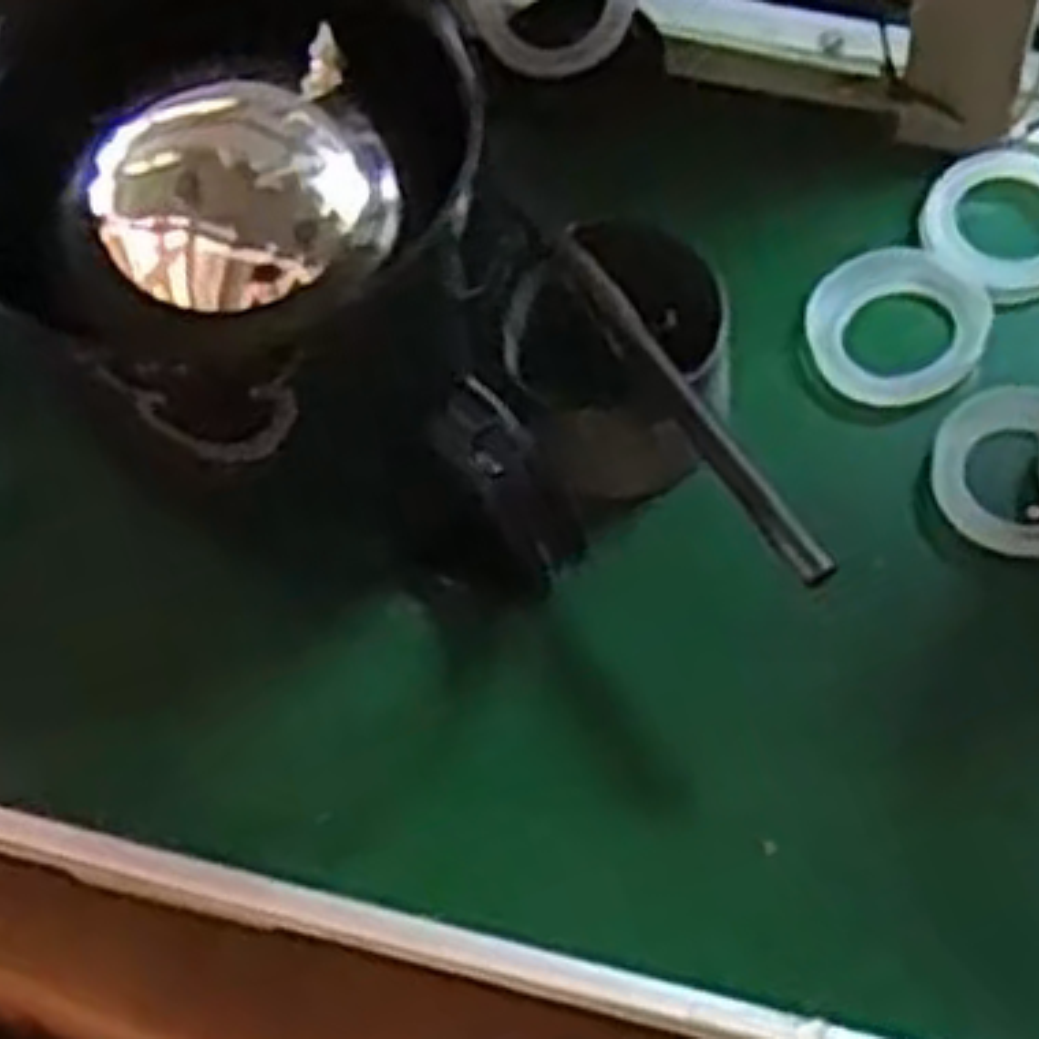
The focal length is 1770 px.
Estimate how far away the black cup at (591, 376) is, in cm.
57.3
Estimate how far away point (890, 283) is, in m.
0.604
